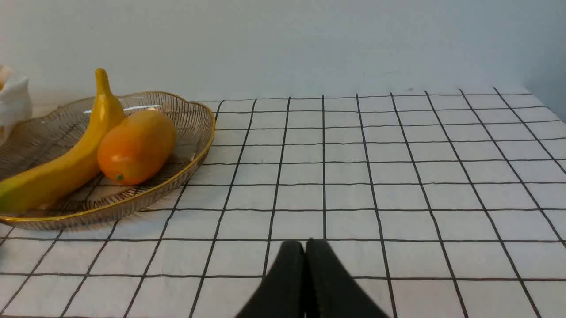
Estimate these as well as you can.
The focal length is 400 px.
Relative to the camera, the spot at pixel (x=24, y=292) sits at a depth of 31.1 cm.
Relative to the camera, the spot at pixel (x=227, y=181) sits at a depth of 41.9 cm.
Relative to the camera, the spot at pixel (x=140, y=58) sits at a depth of 56.7 cm.
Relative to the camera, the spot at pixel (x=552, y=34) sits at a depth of 51.9 cm.
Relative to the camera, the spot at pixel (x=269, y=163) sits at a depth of 44.2 cm.
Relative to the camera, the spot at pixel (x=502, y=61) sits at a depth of 54.6 cm.
